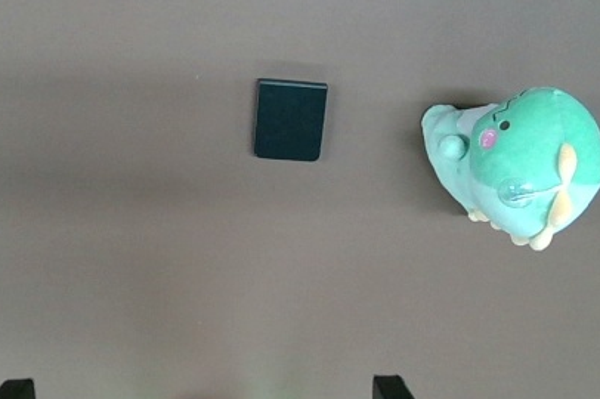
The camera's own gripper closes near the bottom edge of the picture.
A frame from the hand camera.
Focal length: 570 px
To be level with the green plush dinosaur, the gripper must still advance 29.1cm.
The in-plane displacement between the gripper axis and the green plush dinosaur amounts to 23.2cm right and 3.9cm up.
